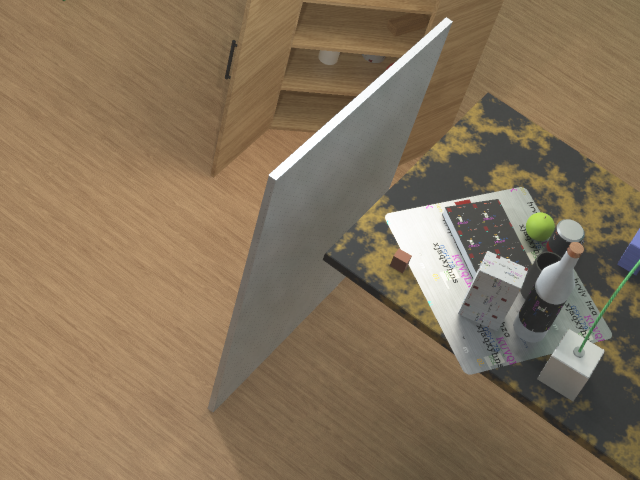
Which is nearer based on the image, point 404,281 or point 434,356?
point 404,281

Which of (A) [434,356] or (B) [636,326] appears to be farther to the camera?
(A) [434,356]

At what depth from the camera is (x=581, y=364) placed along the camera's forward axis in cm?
275.8

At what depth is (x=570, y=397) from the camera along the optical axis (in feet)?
9.221

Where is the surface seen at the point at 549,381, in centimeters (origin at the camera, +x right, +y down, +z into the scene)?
(49.4, 30.4, 281.4)

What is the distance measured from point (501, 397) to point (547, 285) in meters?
1.198

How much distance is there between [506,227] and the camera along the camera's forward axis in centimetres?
304.6

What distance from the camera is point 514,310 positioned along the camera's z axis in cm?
293.6

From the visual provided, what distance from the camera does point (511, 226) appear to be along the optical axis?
3.051 metres

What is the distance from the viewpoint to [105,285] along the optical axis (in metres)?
3.844

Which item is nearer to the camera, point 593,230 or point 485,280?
point 485,280

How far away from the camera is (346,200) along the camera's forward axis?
3.484 metres

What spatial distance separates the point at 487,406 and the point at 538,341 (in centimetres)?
99.6

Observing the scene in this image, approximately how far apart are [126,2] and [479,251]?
2.088m

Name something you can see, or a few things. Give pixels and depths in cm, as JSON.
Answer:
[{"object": "book", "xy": [484, 233], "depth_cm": 302.1}, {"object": "bottle", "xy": [547, 296], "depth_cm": 276.2}]

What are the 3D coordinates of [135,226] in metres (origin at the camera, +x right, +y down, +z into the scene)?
(-0.564, -0.041, 3.996)

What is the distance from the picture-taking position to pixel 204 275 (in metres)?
3.937

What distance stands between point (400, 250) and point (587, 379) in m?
0.500
